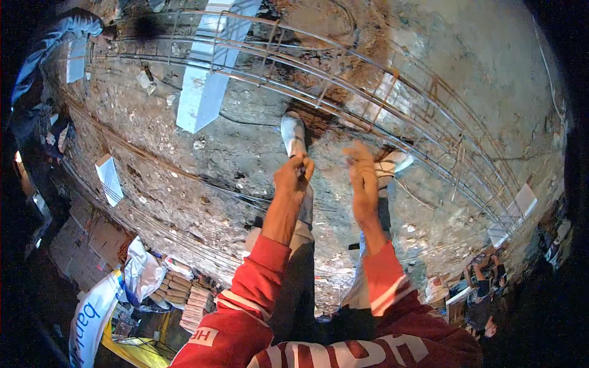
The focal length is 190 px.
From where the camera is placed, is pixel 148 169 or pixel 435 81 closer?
pixel 435 81

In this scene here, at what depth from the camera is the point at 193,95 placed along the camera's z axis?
0.571 metres

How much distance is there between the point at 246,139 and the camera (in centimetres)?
90.0

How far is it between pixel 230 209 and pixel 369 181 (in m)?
1.130

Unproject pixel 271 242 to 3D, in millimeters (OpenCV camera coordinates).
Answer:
(-36, 125, 341)

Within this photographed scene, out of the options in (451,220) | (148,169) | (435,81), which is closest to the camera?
(435,81)

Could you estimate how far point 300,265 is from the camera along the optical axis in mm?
496

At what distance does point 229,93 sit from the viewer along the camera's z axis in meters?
0.755

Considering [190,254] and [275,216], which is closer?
[275,216]

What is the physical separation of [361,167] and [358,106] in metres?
0.512

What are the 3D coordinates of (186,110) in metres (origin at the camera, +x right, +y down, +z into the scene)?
(-0.405, -0.257, 0.618)

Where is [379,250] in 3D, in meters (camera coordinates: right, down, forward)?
(0.180, 0.152, 0.333)

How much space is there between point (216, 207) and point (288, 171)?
3.643ft

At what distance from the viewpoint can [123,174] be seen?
1.369 metres

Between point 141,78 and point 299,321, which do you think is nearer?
point 299,321

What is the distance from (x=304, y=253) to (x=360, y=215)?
0.242m

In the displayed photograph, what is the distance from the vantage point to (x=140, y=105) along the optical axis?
2.844ft

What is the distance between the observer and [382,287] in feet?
1.047

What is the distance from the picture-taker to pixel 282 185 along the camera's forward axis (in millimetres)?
382

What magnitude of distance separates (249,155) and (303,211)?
0.440m

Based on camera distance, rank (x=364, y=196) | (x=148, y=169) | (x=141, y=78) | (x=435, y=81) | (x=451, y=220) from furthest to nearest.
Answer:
(x=148, y=169), (x=451, y=220), (x=141, y=78), (x=435, y=81), (x=364, y=196)

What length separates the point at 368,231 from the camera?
35.0 centimetres

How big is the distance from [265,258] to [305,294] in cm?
25.5
